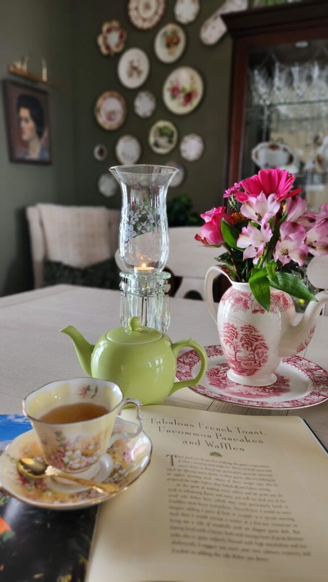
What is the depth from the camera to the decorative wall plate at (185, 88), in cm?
270.3
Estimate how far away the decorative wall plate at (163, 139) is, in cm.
282.4
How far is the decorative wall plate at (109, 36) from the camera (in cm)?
285.7
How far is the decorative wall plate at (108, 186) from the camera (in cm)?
307.8
